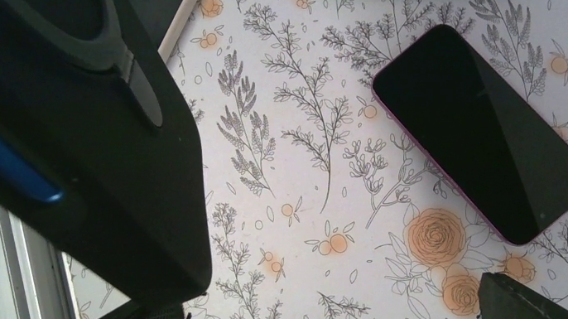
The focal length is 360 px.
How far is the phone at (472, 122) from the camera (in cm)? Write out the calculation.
Physical size ≈ 14.6 cm
Opposite edges: (405, 49), (559, 217)
Size in pixels = √((559 − 405)² + (217 − 49)²) = 228 px
Depth = focal length × physical size / size in pixels = 360 × 14.6 / 228 = 23.1 cm
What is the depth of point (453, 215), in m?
0.237
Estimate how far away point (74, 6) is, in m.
0.061
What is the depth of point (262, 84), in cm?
25.8
